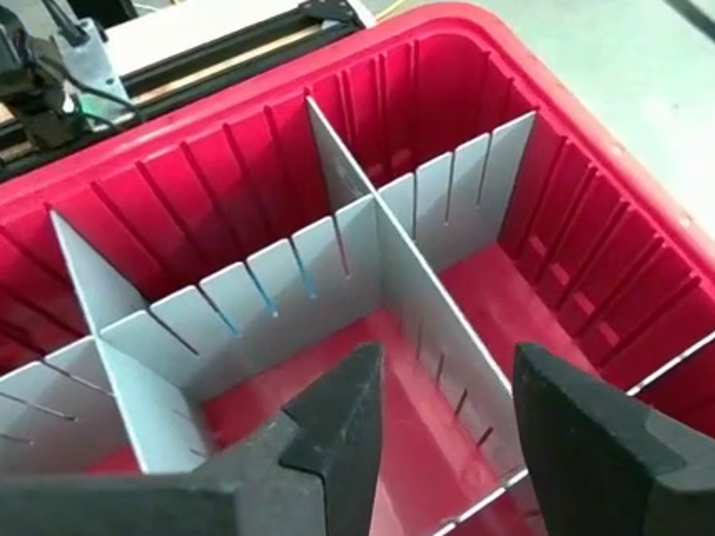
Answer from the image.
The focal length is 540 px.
Straight-line distance, the surface at (607, 35) to the surface at (212, 114)?
a: 184.9 cm b: 367.7 cm
a

camera to the surface at (695, 364) longer than camera to the surface at (212, 114)?
a: Yes b: No
b

What is the Euclidean distance between the surface at (567, 333) and the surface at (39, 324)?
a: 72.4 cm b: 43.9 cm
b

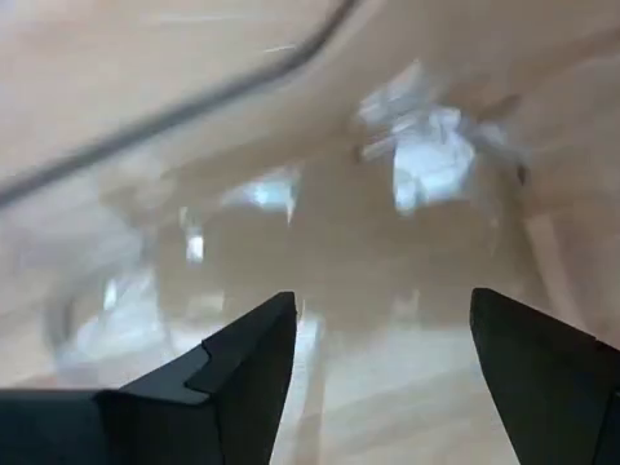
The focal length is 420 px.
Straight-line distance, the surface at (492, 249) to the surface at (97, 313)?
a: 11.2 cm b: 18.5 cm
a

camera to the surface at (27, 342) longer than camera to the surface at (211, 89)?
a: Yes b: No
a

What is the Euclidean distance between the surface at (211, 89) and the surface at (32, 145)?
a: 3.2 cm b: 4.6 cm
b

